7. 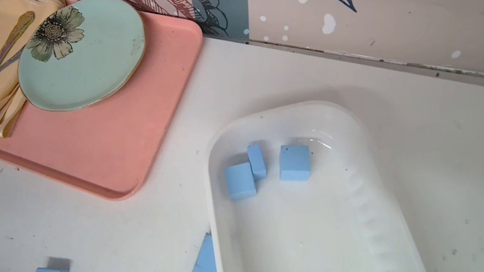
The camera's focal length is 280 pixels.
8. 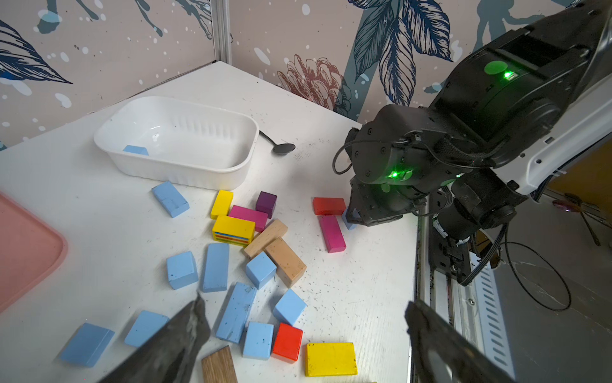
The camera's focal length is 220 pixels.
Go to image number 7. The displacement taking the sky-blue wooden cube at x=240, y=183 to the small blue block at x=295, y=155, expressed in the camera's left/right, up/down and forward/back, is 2.4 inches to the right, 1.1 inches up and 0.1 inches forward.
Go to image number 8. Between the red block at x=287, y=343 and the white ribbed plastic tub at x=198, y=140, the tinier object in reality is the red block.
